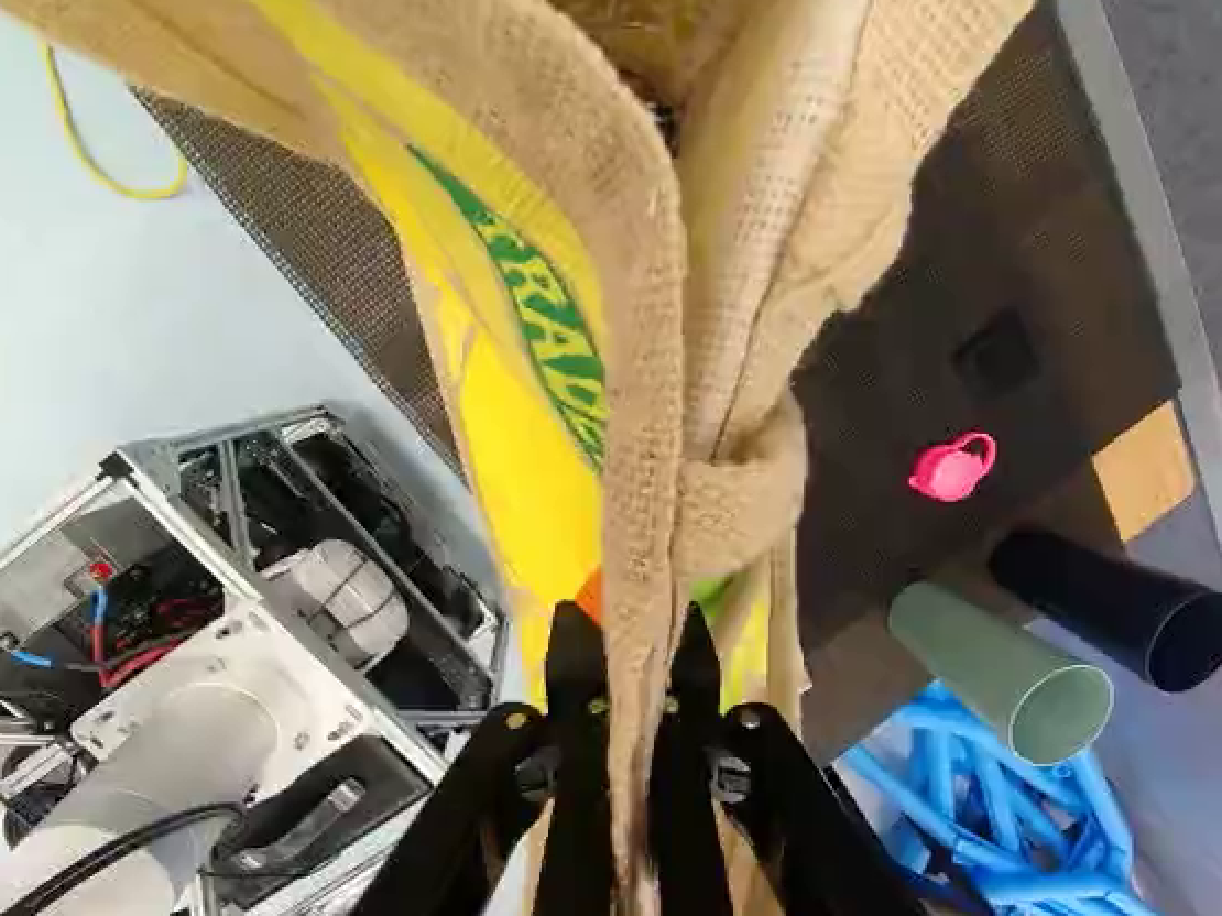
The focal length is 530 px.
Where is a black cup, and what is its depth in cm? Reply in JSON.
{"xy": [1139, 608], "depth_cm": 41.2}
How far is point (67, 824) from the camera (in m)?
0.37
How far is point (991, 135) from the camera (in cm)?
44.3
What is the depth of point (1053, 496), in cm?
55.1
